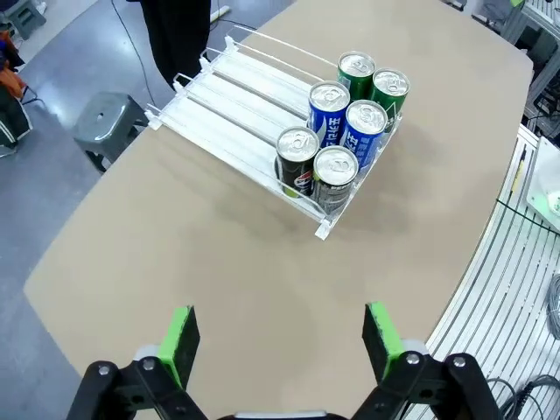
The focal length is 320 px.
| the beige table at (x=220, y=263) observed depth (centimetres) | 45.5 |
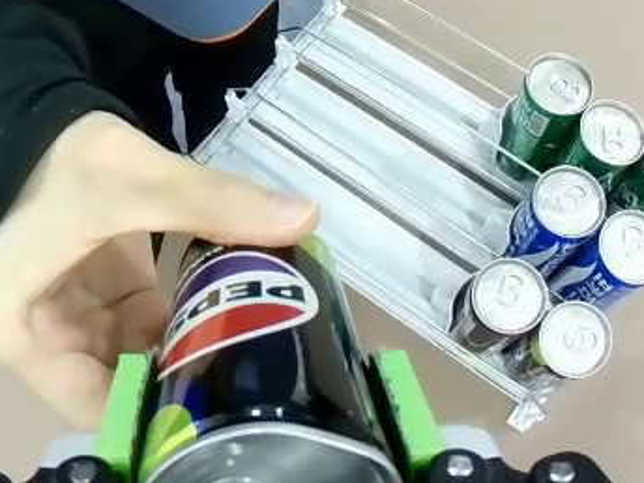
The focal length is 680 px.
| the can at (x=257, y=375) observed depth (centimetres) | 11.7 |
